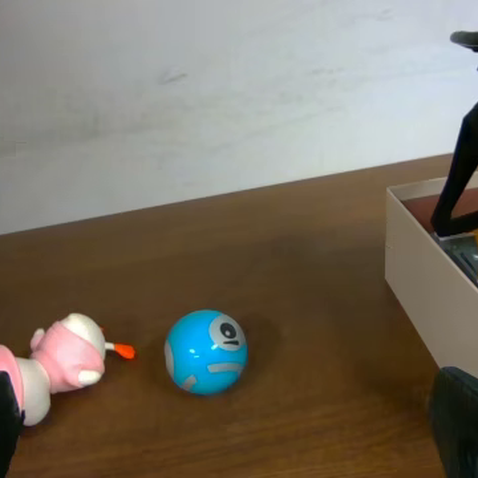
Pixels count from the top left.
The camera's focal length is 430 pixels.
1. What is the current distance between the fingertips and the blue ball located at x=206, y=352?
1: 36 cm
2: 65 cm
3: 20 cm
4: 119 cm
3
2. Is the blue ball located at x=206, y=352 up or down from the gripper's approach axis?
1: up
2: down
2
